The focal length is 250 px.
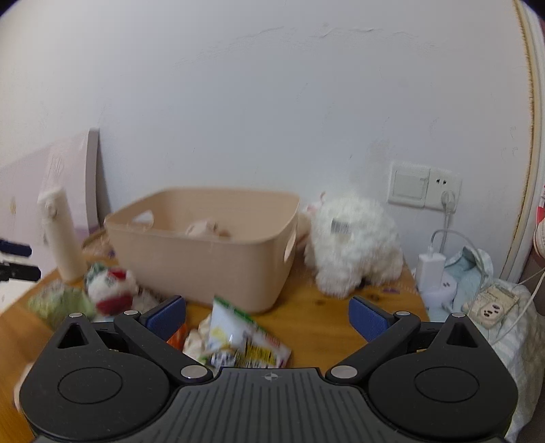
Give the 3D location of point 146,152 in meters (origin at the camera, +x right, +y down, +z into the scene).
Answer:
(-0.366, -0.241, 0.624)

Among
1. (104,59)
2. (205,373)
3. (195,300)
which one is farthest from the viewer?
(104,59)

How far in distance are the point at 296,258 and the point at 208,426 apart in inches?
17.33

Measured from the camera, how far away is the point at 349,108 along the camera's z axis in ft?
1.522

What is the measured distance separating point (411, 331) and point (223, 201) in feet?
1.568

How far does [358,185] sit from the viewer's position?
52.5 centimetres

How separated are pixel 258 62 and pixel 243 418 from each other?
601 millimetres

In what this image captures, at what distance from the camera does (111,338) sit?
72mm

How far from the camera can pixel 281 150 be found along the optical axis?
0.538m

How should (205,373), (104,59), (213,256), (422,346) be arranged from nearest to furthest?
(205,373)
(422,346)
(213,256)
(104,59)

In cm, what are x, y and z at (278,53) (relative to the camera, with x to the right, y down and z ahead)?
(0.8, -40.2, 44.5)

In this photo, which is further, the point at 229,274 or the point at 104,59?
the point at 104,59

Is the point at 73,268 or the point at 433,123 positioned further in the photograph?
the point at 433,123

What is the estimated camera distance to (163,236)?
31.1 centimetres

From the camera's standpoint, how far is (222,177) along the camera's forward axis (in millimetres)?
598

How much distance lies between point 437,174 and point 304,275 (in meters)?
0.372

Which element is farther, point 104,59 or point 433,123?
point 104,59

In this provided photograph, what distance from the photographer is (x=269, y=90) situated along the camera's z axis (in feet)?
1.599

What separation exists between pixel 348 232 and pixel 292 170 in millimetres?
260

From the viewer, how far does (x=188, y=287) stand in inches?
13.49

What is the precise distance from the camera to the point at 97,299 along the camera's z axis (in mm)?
226

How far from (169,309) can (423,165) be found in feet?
1.811

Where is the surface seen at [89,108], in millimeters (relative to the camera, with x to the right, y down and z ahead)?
(-639, -445, 607)
